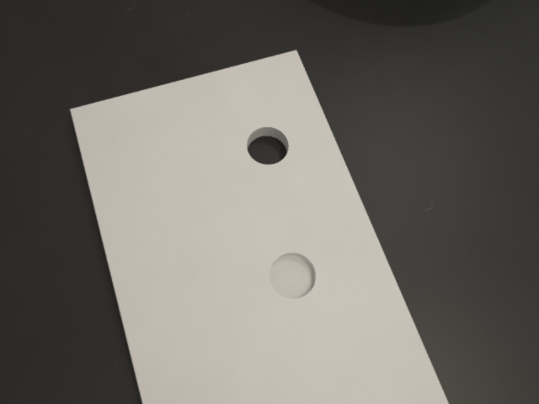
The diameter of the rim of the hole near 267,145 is 1 in.
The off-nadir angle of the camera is 20°.
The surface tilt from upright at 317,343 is 90°.
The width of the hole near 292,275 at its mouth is 1 in.
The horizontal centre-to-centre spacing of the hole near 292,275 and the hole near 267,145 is 3 in.
